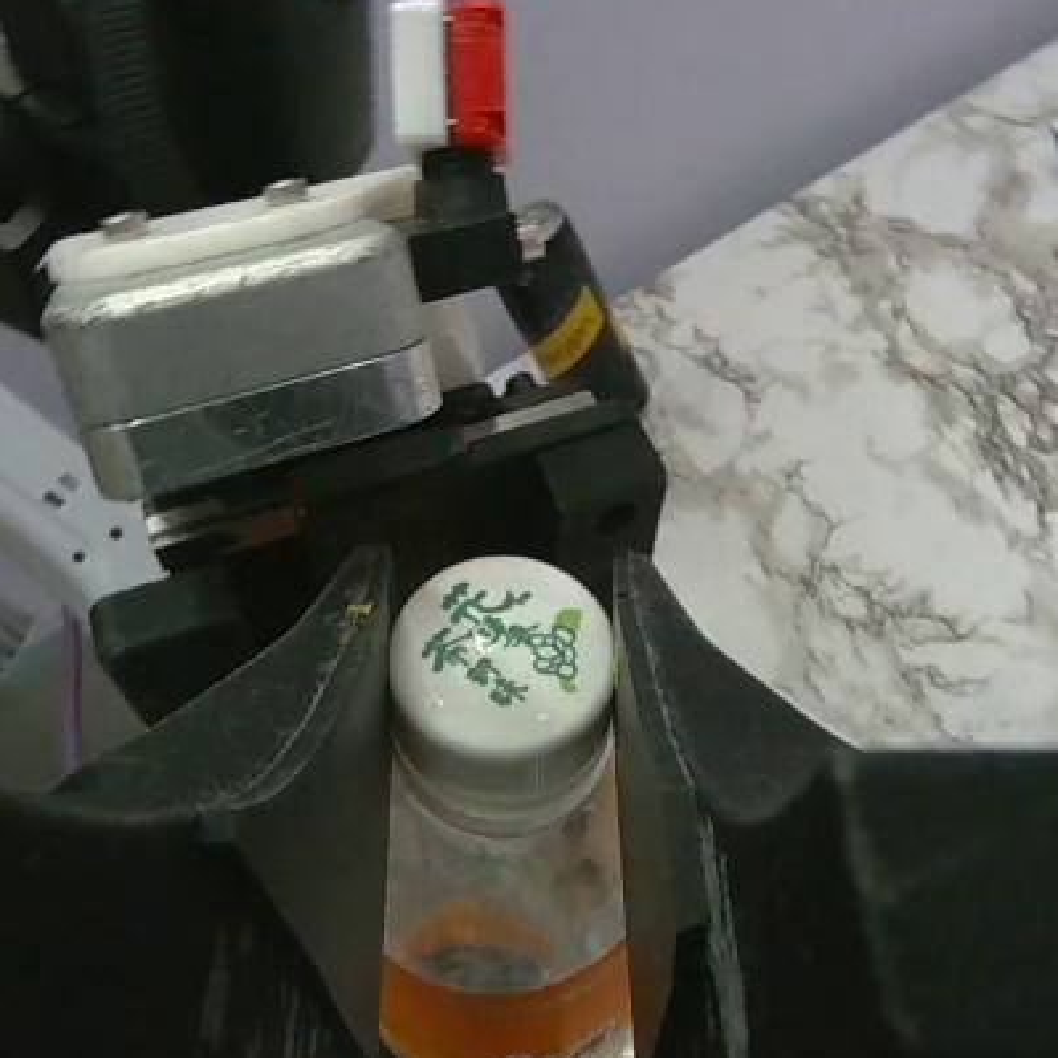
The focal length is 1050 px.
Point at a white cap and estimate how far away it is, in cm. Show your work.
Position in the image: (499, 645)
Edge pixels: (502, 558), (502, 831)
Span in pixels = 831 − 558 = 273 px
Actual span ≈ 3.3 cm
Distance from the camera = focal length × actual span ÷ span in pixels = 1050 × 3.3 ÷ 273 = 12.7 cm
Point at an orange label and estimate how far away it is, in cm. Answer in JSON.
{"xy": [568, 1024], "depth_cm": 15.5}
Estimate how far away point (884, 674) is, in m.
0.461
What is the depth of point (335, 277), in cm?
11.8
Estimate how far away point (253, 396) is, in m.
0.119
